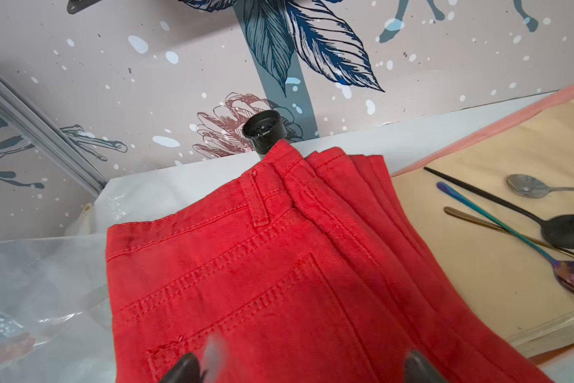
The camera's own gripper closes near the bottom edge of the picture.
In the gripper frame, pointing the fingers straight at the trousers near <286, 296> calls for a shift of 9mm to the left and 45mm down.
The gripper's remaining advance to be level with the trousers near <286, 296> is 79mm.
